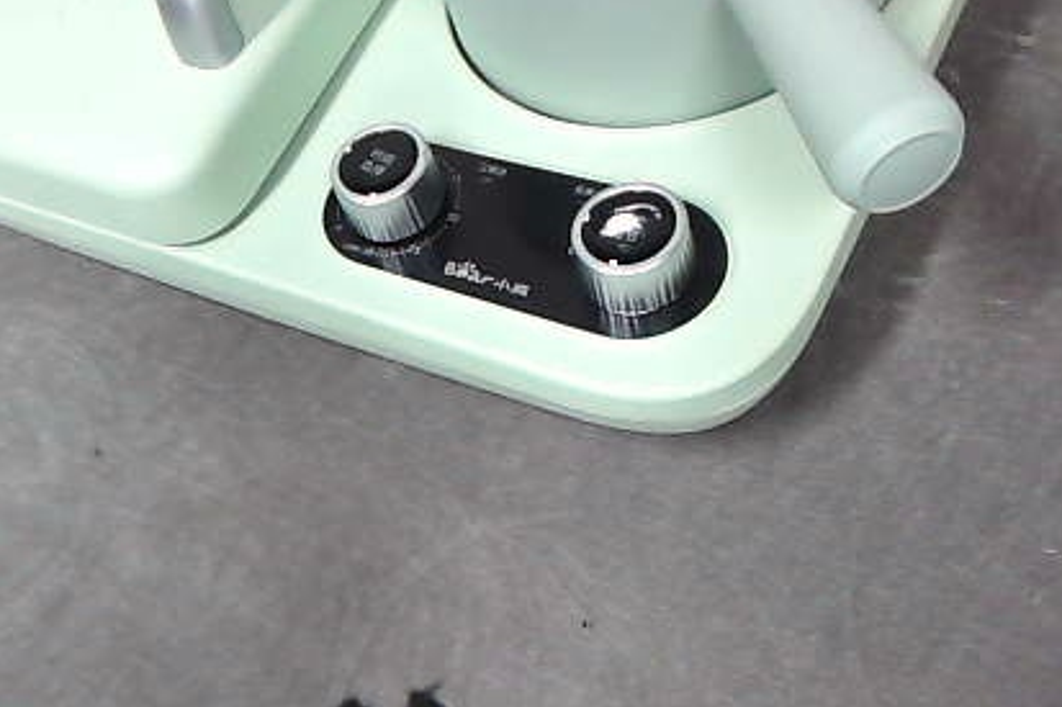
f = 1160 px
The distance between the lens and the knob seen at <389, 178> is 35.8 cm.
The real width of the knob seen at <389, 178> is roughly 3.3 cm.
